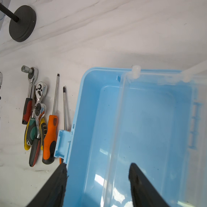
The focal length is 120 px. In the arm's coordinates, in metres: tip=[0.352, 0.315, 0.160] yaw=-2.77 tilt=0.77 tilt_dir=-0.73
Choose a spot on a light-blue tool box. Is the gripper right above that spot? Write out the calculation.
Light-blue tool box: pixel (78, 112)
Going straight down, the gripper lands at: (126, 146)
Gap right in the image ~ -0.061 m
Gap up in the image ~ 0.055 m
Image right, in the arm's axes = (cos(yaw), sin(yaw)) = (cos(-2.77), sin(-2.77)) = (-0.932, -0.363)
Image up, in the arm's axes = (-sin(yaw), cos(yaw)) = (0.363, -0.932)
Move = gap right * image right + gap up * image up = -0.061 * (-0.932, -0.363) + 0.055 * (0.363, -0.932) = (0.077, -0.029) m
New position = tip + move = (0.352, 0.315) + (0.077, -0.029) = (0.429, 0.286) m
Distance to move = sqrt(0.077**2 + (-0.029)**2) = 0.082 m
Lined up (within 0.02 m)? 0.082 >= 0.02, so no
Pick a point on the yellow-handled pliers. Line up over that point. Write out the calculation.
Yellow-handled pliers: pixel (43, 131)
Going straight down, the gripper lands at: (126, 146)
Gap right in the image ~ -0.196 m
Gap up in the image ~ 0.026 m
Image right, in the arm's axes = (cos(yaw), sin(yaw)) = (cos(-2.77), sin(-2.77)) = (-0.932, -0.363)
Image up, in the arm's axes = (-sin(yaw), cos(yaw)) = (0.363, -0.932)
Move = gap right * image right + gap up * image up = -0.196 * (-0.932, -0.363) + 0.026 * (0.363, -0.932) = (0.192, 0.047) m
New position = tip + move = (0.352, 0.315) + (0.192, 0.047) = (0.544, 0.362) m
Distance to move = sqrt(0.192**2 + 0.047**2) = 0.198 m
Lined up already (within 0.02 m)? 0.198 >= 0.02, so no
